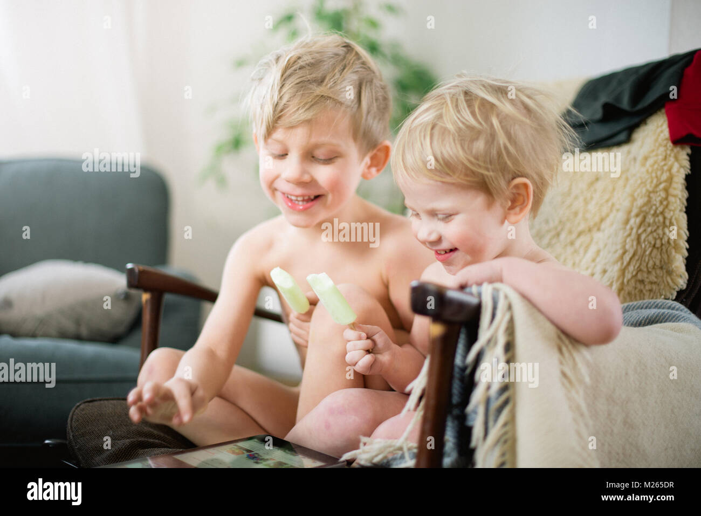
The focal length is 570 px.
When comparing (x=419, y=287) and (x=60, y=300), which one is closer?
(x=419, y=287)

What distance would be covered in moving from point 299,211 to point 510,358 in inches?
16.3

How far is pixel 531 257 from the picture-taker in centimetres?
74

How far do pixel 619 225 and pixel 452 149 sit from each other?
1.43ft

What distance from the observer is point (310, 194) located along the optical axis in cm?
85

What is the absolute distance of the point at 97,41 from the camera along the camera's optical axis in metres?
2.04

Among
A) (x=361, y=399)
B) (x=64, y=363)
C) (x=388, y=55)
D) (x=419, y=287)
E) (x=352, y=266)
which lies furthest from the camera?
(x=388, y=55)

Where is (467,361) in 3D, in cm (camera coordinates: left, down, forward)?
(-12, 11, 59)

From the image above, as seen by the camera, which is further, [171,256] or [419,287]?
[171,256]

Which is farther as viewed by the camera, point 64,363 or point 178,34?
point 178,34

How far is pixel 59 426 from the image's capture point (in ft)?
3.77

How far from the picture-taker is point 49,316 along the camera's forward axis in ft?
4.45

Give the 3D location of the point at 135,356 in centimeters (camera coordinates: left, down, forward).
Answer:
(47, 22, 125)

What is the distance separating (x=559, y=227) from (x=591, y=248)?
8 centimetres

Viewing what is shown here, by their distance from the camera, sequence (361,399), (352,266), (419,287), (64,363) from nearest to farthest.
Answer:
(419,287) < (361,399) < (352,266) < (64,363)

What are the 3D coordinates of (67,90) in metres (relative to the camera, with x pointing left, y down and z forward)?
(1.01, -0.60, 2.04)

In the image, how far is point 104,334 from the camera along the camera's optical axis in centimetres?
138

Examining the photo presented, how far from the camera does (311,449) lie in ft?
2.46

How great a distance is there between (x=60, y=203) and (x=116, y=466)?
1386 millimetres

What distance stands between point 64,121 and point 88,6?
42 centimetres

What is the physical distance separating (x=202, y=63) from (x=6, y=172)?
0.80m

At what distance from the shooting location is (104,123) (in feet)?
6.88

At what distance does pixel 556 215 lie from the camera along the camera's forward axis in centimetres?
107
